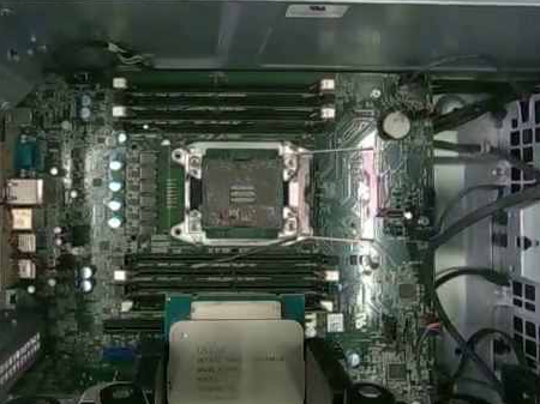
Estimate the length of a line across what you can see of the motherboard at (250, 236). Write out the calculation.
Physical span ≈ 30.0 cm
Edges: (3, 231), (423, 240)
Span in pixels = √((423 - 3)² + (240 - 231)²) = 420 px
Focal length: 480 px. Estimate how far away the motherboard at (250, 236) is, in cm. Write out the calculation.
Distance from the camera = focal length · physical span / span in pixels = 480 · 30.0 / 420 = 34.3 cm
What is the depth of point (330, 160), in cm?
35.3
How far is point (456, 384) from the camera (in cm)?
35.1
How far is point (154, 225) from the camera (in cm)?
34.8
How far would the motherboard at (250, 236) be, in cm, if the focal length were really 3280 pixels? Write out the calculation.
Distance from the camera = focal length · physical span / span in pixels = 3280 · 30.0 / 420 = 234.3 cm
